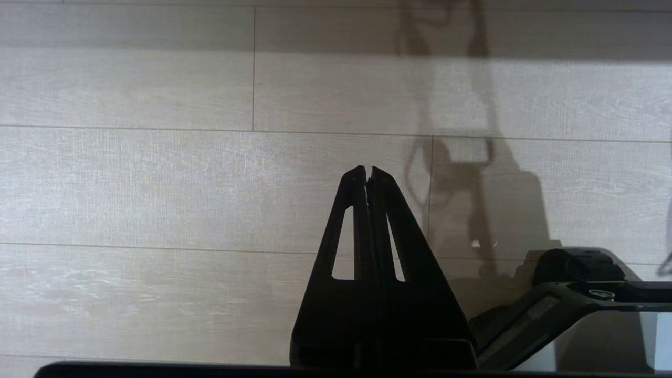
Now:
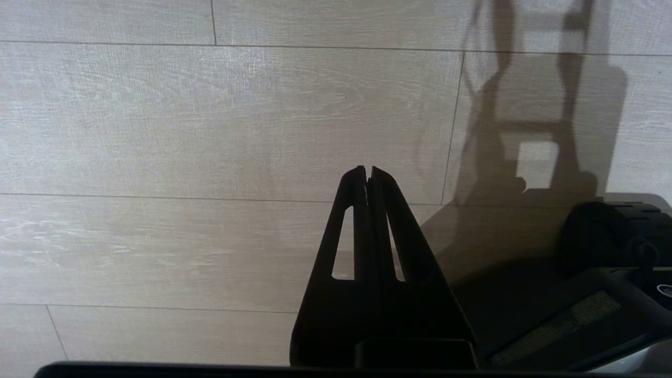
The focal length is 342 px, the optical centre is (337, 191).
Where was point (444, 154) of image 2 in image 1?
[425, 213]
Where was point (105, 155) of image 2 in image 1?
[153, 212]
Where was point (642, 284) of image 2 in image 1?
[579, 290]
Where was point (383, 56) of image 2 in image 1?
[373, 140]
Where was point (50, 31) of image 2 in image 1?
[136, 121]
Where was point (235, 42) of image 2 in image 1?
[267, 129]
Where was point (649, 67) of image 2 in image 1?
[568, 148]
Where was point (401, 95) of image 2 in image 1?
[388, 167]
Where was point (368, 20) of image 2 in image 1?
[362, 115]
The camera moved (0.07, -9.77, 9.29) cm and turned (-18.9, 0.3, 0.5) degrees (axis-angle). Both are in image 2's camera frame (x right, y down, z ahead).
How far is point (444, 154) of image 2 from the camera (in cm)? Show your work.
Match in image 1: (425, 213)
Lens distortion: small
Without the rotation = (425, 213) rotated by (18.9, -0.3, -0.5) degrees = (426, 97)
Shift in y = 97 - 154 = -57 px
Pixels from centre = 97 - 191 = -94 px
Depth = (focal length · move down - pixels from centre · move ahead) / shift = (342 · (-9.77) - (-94) · 9.29) / (-57) = (-3341.34 - (-873.26)) / (-57) = -2468.08 / (-57) = 43.3 cm
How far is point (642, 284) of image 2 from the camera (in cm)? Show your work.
Match in image 1: (579, 290)
Lens distortion: small
Without the rotation = (579, 290) rotated by (18.9, -0.3, -0.5) degrees = (568, 172)
Shift in y = 172 - 284 = -112 px
Pixels from centre = 172 - 191 = -19 px
Depth = (focal length · move down - pixels from centre · move ahead) / shift = (342 · (-9.77) - (-19) · 9.29) / (-112) = (-3341.34 - (-176.51)) / (-112) = -3164.83 / (-112) = 28.3 cm
